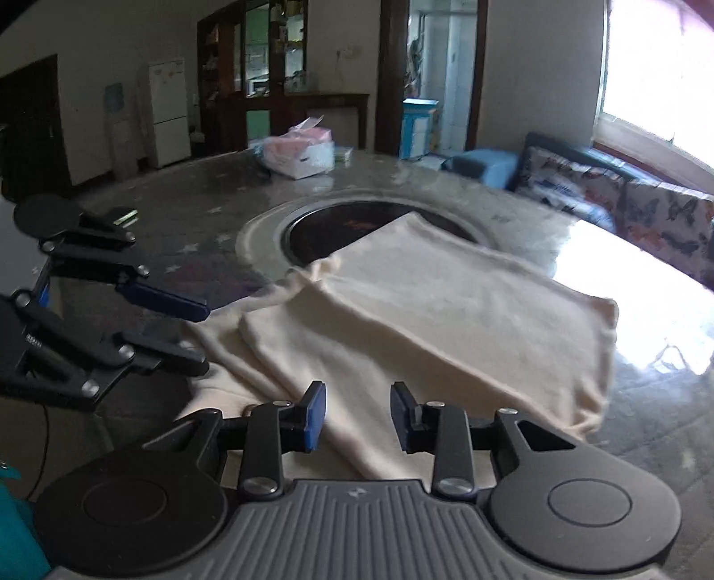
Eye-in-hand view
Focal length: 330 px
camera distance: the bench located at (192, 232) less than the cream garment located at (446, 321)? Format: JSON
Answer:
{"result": false}
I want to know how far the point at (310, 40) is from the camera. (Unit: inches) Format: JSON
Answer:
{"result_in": 88.5}
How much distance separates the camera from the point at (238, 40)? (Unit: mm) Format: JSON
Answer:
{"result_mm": 3009}
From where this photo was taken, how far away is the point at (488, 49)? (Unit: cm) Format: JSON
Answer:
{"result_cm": 152.0}
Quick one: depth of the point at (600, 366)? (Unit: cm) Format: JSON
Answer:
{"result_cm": 21.1}
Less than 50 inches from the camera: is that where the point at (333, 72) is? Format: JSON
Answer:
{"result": false}
